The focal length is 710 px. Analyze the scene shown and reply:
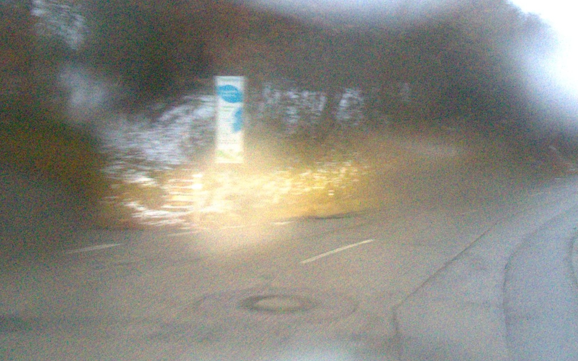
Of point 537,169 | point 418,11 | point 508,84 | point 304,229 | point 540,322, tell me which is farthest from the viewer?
point 537,169

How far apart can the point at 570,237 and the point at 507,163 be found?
2759 cm

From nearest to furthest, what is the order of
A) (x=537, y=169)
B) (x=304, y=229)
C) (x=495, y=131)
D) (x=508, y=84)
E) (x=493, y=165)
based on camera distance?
(x=304, y=229)
(x=508, y=84)
(x=493, y=165)
(x=495, y=131)
(x=537, y=169)

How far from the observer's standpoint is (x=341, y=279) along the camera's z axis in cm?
849

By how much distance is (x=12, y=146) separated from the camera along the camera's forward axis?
2254 centimetres

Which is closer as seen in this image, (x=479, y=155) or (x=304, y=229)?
(x=304, y=229)

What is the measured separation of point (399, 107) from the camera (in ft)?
91.6

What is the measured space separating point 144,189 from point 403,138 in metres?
14.4

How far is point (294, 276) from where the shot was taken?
28.4ft

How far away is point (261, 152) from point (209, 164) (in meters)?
1.47

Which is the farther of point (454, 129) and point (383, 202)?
point (454, 129)

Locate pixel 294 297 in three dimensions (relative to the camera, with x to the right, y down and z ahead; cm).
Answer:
(6, 117, 759)

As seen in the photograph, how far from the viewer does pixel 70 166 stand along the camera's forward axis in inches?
701

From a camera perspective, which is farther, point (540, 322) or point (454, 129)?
point (454, 129)

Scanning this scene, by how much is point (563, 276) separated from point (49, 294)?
19.6 ft

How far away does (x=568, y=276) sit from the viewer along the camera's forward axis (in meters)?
8.75

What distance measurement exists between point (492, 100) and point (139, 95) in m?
20.1

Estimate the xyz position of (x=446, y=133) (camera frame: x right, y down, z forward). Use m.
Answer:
(7.78, -2.22, 34.98)

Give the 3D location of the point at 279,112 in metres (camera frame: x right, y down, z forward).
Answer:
(-0.25, -1.83, 20.17)

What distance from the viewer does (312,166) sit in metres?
19.3

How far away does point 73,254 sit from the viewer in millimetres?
10298

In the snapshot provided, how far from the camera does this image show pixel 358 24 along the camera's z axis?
21.0 meters

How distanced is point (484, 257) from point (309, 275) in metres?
2.93
